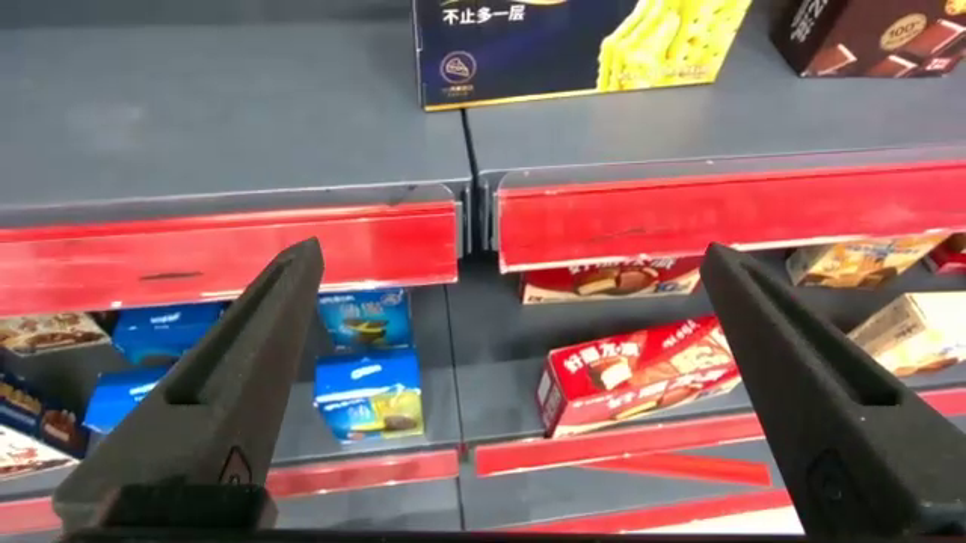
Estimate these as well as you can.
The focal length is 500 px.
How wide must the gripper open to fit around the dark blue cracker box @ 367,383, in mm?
Close to 94 mm.
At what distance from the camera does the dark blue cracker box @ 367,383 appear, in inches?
Approximately 17.7 in.
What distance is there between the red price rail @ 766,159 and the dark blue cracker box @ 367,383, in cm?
It comes to 35.8 cm.
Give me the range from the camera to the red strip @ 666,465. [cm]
Its depth is about 59.6 cm.
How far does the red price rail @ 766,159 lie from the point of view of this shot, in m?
It's 0.226 m away.
